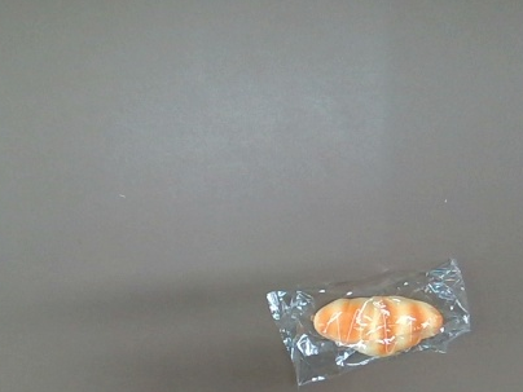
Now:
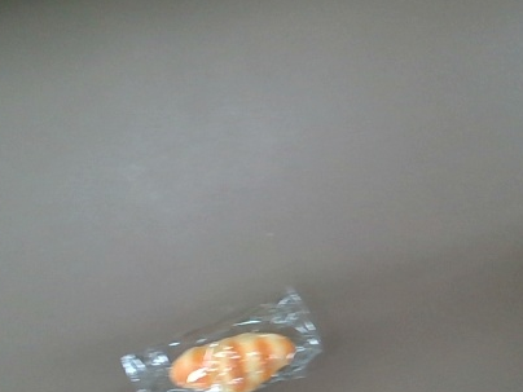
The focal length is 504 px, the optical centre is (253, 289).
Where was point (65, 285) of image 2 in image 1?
[228, 207]
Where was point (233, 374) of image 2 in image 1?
[382, 334]
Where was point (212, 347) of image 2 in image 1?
[367, 302]
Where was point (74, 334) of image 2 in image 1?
[225, 259]
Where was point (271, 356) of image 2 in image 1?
[424, 324]
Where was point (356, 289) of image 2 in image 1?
[517, 274]
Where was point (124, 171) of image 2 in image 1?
[317, 102]
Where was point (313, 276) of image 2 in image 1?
[478, 252]
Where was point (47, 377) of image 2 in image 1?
[187, 297]
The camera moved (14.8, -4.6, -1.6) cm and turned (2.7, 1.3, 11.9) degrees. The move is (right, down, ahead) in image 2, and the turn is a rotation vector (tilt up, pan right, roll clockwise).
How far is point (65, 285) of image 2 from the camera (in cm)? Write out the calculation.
Match in image 1: (228, 207)
Lens distortion: small
Without the rotation = (228, 207) rotated by (-2.7, -1.3, -11.9) degrees = (203, 239)
Parallax in x = 203 - 65 = 138 px
Pixels from centre = 203 - 253 = -50 px
Depth = (focal length * move right - pixels from centre * move ahead) / parallax = (504 * 14.8 - (-50) * (-1.6)) / 138 = (7459.2 - 80) / 138 = 7379.2 / 138 = 53.5 cm
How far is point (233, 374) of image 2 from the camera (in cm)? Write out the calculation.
Match in image 1: (382, 334)
Lens distortion: small
Without the rotation = (382, 334) rotated by (-2.7, -1.3, -11.9) degrees = (379, 331)
Parallax in x = 379 - 233 = 146 px
Pixels from centre = 379 - 253 = 126 px
Depth = (focal length * move right - pixels from centre * move ahead) / parallax = (504 * 14.8 - 126 * (-1.6)) / 146 = (7459.2 - (-201.6)) / 146 = 7660.8 / 146 = 52.5 cm
